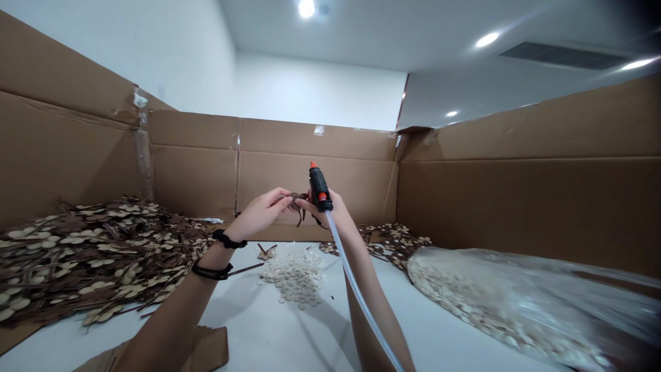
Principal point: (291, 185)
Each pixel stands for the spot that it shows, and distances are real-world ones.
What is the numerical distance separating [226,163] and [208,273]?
0.59 m

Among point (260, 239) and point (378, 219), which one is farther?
point (378, 219)

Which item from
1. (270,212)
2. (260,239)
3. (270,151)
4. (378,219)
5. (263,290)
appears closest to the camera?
(270,212)

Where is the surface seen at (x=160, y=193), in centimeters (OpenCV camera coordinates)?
(-56.3, 4.8, 69.4)

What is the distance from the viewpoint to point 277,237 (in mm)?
615

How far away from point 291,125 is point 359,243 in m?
0.64

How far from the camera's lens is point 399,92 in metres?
1.89

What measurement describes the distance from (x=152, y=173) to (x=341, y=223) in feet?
2.60

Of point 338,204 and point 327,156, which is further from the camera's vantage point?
point 327,156

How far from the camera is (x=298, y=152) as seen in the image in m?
0.72

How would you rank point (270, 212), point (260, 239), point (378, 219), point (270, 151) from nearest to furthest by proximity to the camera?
point (270, 212) → point (260, 239) → point (270, 151) → point (378, 219)

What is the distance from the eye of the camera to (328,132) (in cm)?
71.0

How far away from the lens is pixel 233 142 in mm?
680

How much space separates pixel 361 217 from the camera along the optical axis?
830 millimetres

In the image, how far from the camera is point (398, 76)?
178.9 centimetres

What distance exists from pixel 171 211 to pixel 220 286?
1.753 ft

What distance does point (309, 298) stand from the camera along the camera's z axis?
353mm

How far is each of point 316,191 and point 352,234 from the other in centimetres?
9.8

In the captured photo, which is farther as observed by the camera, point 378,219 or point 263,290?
point 378,219

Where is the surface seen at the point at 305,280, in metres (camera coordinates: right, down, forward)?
(0.035, 0.318, 0.404)

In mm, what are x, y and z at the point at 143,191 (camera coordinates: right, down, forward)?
(-600, 39, 653)

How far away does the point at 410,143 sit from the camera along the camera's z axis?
74.4 cm

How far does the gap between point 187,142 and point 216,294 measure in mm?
683
